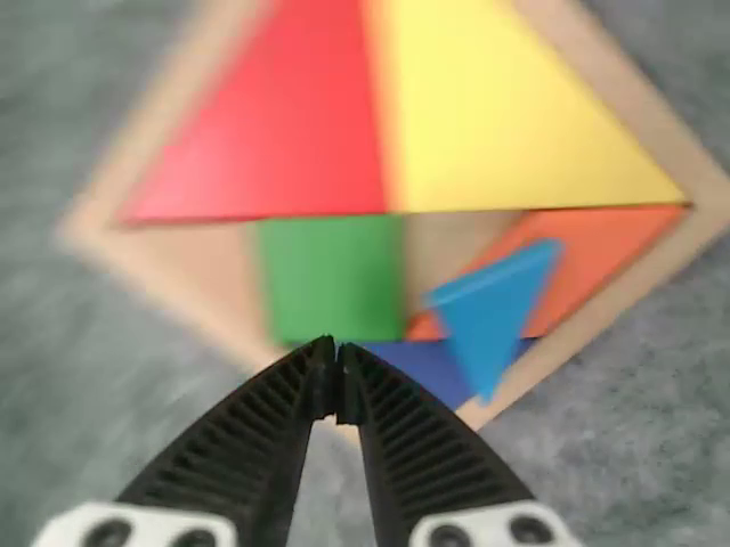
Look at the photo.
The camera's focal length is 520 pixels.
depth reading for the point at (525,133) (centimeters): 13.6
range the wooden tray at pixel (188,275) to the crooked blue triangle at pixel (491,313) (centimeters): 8.8
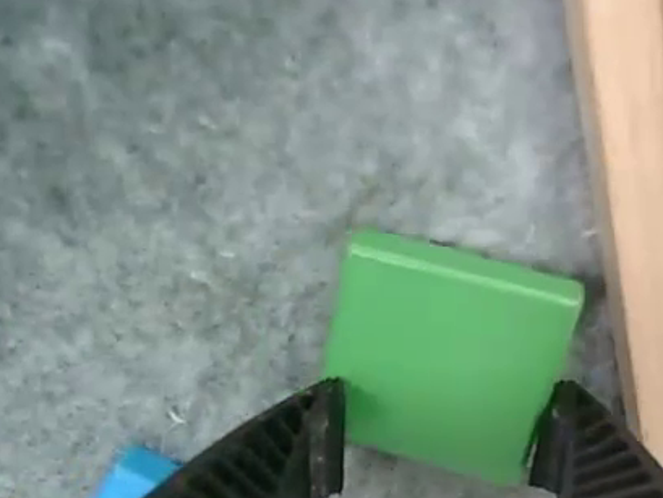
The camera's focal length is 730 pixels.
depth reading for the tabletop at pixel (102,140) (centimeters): 11.5
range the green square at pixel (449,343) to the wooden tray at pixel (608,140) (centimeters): 4.1
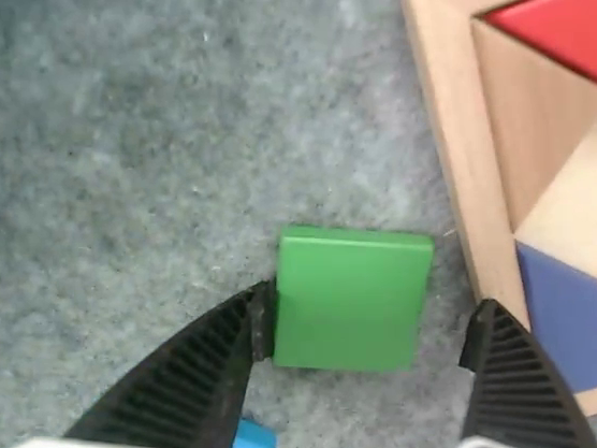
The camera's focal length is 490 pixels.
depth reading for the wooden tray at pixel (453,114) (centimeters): 10.7
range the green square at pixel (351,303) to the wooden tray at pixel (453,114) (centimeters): 5.2
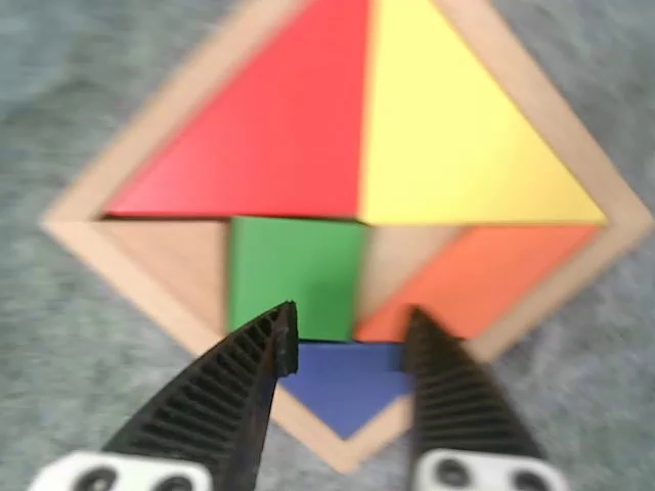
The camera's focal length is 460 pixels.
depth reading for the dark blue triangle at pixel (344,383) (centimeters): 15.2
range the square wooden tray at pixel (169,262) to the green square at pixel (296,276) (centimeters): 3.9
